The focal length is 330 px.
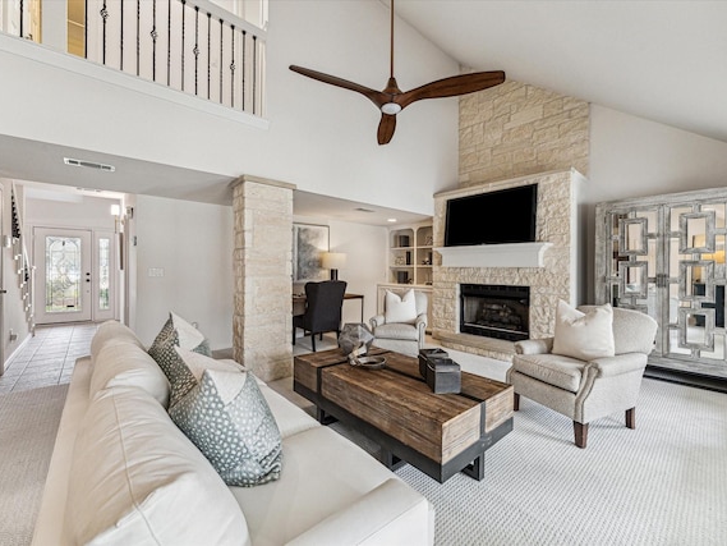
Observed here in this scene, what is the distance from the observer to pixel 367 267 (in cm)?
673

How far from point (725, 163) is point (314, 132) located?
4.41 metres

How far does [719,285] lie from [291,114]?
466 cm

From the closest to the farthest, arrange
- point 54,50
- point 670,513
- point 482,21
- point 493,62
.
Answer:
point 670,513, point 54,50, point 482,21, point 493,62

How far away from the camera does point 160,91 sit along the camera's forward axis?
2.85 m

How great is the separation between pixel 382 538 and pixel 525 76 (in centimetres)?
523

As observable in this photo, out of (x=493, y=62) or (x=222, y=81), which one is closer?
(x=222, y=81)

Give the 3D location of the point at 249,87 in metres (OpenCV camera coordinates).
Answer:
(-1.25, -2.04, 3.65)

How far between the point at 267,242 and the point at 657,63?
369 centimetres

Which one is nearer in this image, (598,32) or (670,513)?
(670,513)

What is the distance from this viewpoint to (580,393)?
2258mm

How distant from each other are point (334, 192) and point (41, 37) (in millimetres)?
2743

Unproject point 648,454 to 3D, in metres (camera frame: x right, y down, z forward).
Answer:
(1.84, 1.17, 2.17)

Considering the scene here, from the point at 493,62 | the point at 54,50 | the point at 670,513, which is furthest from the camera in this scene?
the point at 493,62

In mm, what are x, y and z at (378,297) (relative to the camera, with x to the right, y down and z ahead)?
(306, 491, 6809)

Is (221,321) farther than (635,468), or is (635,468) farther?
(221,321)

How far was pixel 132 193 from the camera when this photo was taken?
4195 mm

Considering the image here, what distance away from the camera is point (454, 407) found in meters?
1.76

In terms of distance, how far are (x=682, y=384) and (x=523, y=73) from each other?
4033mm

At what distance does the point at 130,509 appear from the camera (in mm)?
609

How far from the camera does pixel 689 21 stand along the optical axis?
6.74 ft

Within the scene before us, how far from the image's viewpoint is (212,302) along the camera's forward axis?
4.79 meters

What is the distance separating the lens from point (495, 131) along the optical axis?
5.29 meters
